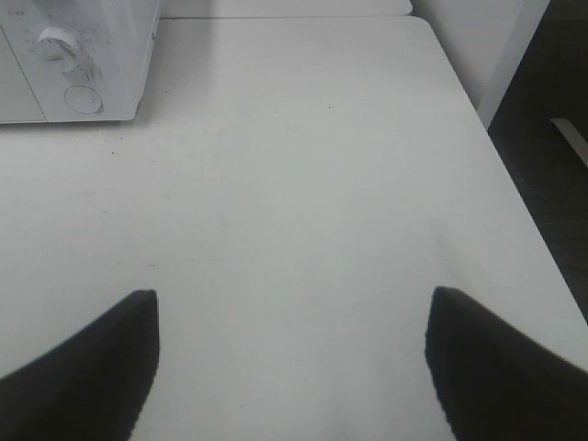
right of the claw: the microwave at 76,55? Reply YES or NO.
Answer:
NO
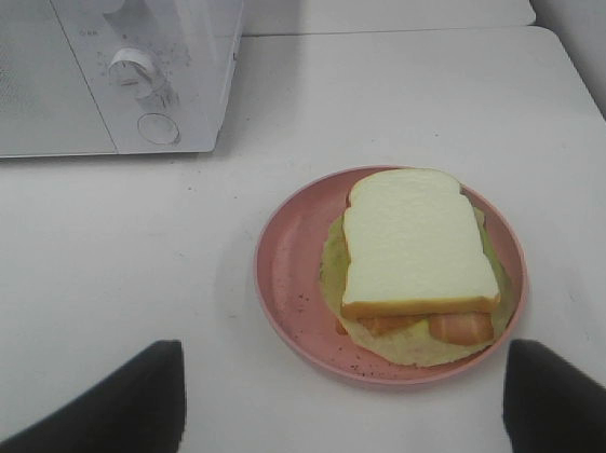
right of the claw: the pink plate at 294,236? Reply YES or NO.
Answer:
NO
